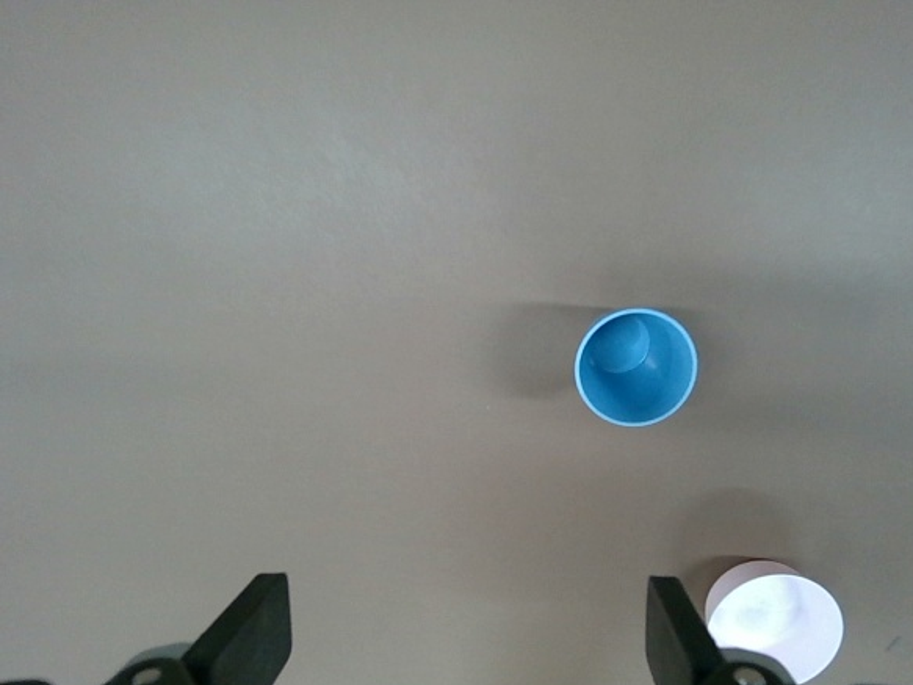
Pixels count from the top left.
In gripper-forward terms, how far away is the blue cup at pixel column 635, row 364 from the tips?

361 mm

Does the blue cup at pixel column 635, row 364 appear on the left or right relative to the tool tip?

right

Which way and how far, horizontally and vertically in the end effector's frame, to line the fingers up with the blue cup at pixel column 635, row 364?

120 mm to the right; 47 mm up

